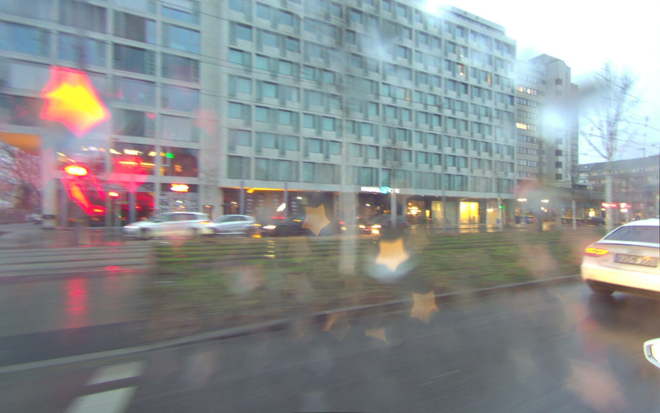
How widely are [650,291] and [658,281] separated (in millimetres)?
177

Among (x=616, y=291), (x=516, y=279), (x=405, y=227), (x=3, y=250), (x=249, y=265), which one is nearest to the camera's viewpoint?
(x=616, y=291)

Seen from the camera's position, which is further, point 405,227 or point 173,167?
point 173,167

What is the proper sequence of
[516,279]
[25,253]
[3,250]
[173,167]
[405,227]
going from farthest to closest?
[173,167]
[405,227]
[3,250]
[25,253]
[516,279]

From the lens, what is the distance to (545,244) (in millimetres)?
13674

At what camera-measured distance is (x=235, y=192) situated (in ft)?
127

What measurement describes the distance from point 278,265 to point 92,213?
33.5 ft

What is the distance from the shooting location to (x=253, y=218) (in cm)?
2112

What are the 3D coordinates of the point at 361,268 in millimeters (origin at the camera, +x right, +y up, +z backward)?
(699, -1393, -8234)

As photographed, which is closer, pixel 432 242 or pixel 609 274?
pixel 609 274

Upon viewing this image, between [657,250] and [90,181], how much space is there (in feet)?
55.9

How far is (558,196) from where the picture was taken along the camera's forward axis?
6663 centimetres

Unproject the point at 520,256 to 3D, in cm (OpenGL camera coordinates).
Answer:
(573, -138, -1031)

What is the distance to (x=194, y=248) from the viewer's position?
1138 cm

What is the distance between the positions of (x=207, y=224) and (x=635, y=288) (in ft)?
66.7

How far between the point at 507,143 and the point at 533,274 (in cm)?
5968

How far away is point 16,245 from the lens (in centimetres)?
1154

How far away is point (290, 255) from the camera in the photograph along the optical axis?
9.59m

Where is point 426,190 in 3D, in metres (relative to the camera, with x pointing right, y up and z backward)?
(13.71, 2.64, -49.44)

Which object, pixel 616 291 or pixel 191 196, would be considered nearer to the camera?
pixel 616 291

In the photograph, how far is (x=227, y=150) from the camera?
3633cm

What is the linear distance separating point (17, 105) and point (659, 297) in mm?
18045

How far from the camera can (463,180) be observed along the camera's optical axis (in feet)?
175
